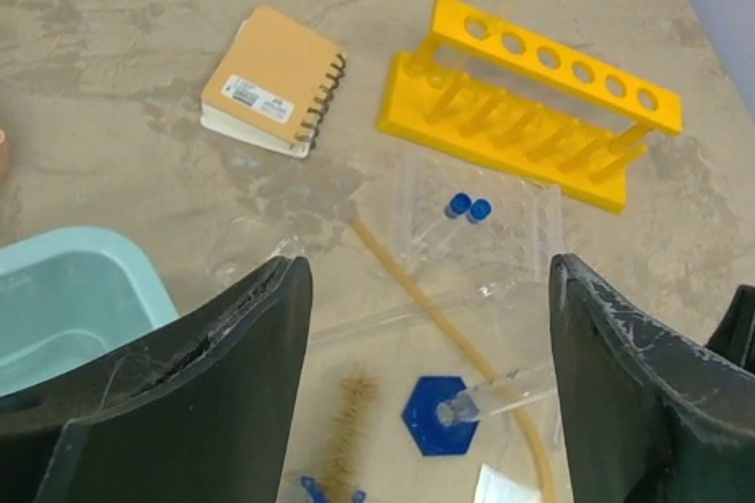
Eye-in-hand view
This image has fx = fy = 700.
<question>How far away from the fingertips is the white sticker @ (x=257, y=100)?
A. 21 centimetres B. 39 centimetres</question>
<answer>B. 39 centimetres</answer>
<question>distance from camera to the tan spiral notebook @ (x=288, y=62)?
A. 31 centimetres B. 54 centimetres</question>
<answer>B. 54 centimetres</answer>
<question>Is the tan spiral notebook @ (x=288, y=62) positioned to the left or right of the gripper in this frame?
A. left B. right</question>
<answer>A. left</answer>
